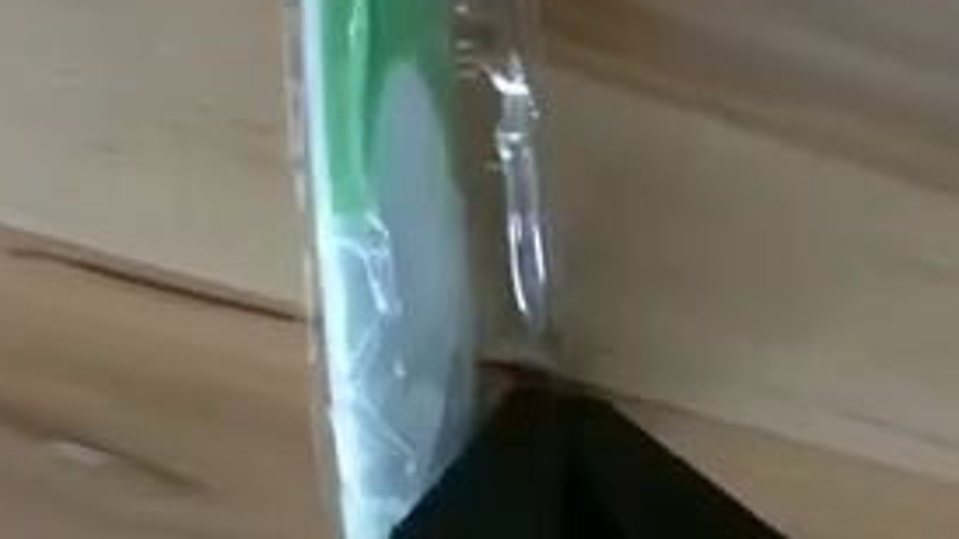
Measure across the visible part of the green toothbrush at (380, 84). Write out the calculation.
Actual size ≈ 1.2 cm
Endpoints: (307, 91), (450, 78)
Size in the image = √((450 - 307)² + (91 - 78)²) = 144 px
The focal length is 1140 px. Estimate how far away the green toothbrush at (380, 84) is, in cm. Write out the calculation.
Distance from the camera = focal length · actual size / size in the image = 1140 · 1.2 / 144 = 9.5 cm
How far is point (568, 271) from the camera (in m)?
0.10
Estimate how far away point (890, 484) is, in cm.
11.0
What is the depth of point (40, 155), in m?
0.10
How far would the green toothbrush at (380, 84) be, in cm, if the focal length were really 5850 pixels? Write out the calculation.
Distance from the camera = focal length · actual size / size in the image = 5850 · 1.2 / 144 = 48.8 cm
